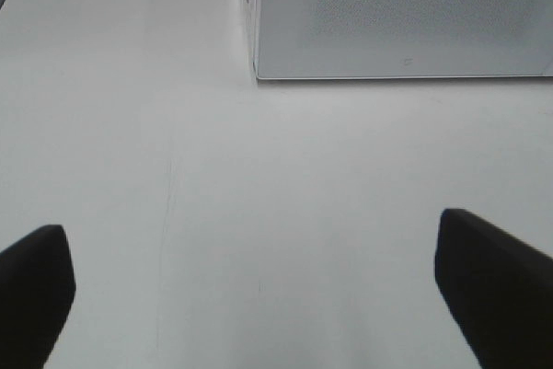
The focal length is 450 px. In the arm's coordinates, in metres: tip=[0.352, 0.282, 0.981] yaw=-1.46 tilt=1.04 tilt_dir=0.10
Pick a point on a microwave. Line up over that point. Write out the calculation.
Microwave: at (406, 12)
Spot straight below the gripper: below the image
Offset right in the image ~ 0.166 m
Offset up in the image ~ 0.359 m
Image right, in the arm's axes = (cos(yaw), sin(yaw)) = (cos(-1.46), sin(-1.46)) = (0.111, -0.994)
Image up, in the arm's axes = (-sin(yaw), cos(yaw)) = (0.994, 0.111)
Move = offset right * image right + offset up * image up = 0.166 * (0.111, -0.994) + 0.359 * (0.994, 0.111) = (0.375, -0.125) m
New position = tip + move = (0.352, 0.282) + (0.375, -0.125) = (0.727, 0.157) m
Length of the move = sqrt(0.375**2 + (-0.125)**2) = 0.395 m
Lined up before the move (within 0.02 m)? 0.395 >= 0.02, so no
